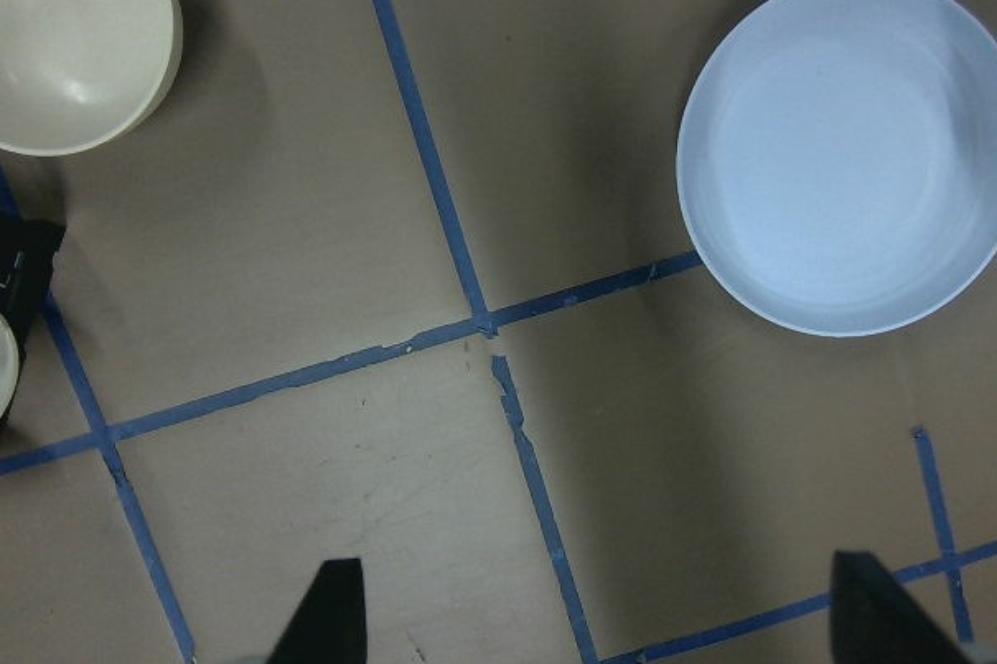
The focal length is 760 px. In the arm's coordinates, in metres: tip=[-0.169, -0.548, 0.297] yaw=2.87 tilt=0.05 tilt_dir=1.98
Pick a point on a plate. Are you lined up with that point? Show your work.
Plate: pixel (851, 163)
Going straight down, the gripper lands at: (536, 322)
Error right in the picture ≈ 0.186 m
Error up in the picture ≈ 0.092 m
Picture right, in the arm's axes = (cos(yaw), sin(yaw)) = (cos(2.87), sin(2.87)) = (-0.963, 0.268)
Picture up, in the arm's axes = (-sin(yaw), cos(yaw)) = (-0.268, -0.963)
Move = error right * picture right + error up * picture up = 0.186 * (-0.963, 0.268) + 0.092 * (-0.268, -0.963) = (-0.204, -0.039) m
New position = tip + move = (-0.169, -0.548) + (-0.204, -0.039) = (-0.373, -0.587) m
Length of the move = sqrt((-0.204)^2 + (-0.039)^2) = 0.208 m
Lined up (within 0.02 m)? 0.208 >= 0.02, so no
